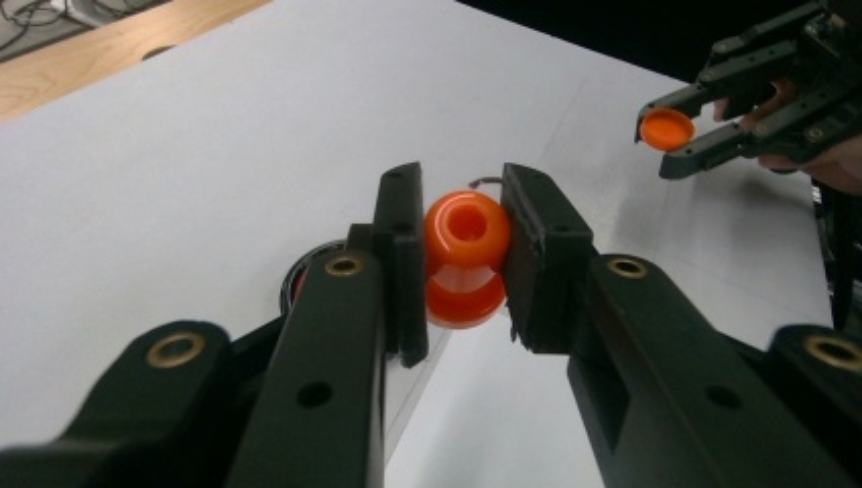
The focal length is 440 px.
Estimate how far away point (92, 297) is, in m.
0.205
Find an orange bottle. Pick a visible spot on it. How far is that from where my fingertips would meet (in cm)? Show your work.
Where the fingertips would meet: pixel (450, 225), depth ~ 10.8 cm
Orange bottle: pixel (468, 230), depth ~ 10.1 cm
Forward = object depth - fingertip depth = 10.1 - 10.8 = -0.7 cm
Right of the fingertips ~ 0.4 cm
Down from the fingertips ~ 0.2 cm
Distance = sqrt(forward**2 + right**2 + down**2) = sqrt((-0.7)**2 + 0.4**2 + 0.2**2) = 0.8 cm
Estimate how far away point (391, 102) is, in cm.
34.0
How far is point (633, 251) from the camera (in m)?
0.276
